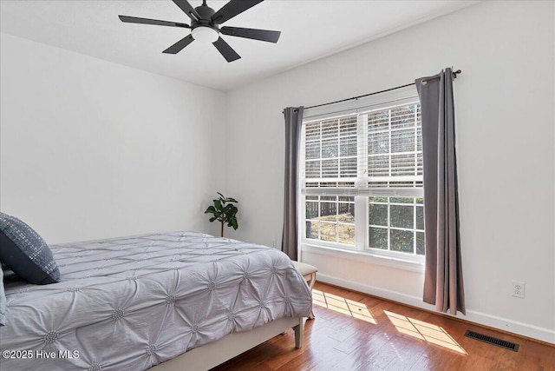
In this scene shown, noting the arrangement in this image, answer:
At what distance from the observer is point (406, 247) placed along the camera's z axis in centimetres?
319

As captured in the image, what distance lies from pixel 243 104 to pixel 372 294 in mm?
3388

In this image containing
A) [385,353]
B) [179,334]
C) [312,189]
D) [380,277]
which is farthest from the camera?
[312,189]

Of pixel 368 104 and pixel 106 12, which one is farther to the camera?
pixel 368 104

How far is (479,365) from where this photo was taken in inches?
81.4

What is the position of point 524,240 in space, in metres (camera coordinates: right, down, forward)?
(1.98, 0.44, 2.48)

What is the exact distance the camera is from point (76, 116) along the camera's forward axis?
3.74 meters

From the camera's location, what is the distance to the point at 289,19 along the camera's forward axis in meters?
2.99

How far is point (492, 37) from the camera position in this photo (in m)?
2.65

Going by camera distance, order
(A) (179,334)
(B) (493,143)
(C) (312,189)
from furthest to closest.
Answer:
(C) (312,189) > (B) (493,143) > (A) (179,334)

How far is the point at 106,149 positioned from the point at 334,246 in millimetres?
3144

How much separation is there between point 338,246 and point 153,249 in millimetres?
2238

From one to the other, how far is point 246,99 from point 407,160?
2.78 metres

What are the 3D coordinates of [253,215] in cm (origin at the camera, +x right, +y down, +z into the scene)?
(-37, 47, 482)

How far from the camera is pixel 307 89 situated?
161 inches

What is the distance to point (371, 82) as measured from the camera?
344 centimetres

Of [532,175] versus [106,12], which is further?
[106,12]

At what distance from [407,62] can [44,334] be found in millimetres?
3491

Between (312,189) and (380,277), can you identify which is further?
(312,189)

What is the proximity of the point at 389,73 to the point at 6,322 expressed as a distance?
3.51 metres

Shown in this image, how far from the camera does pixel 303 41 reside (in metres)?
3.44

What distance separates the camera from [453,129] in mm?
2732

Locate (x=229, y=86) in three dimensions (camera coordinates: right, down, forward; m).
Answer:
(-0.78, -1.61, 5.03)
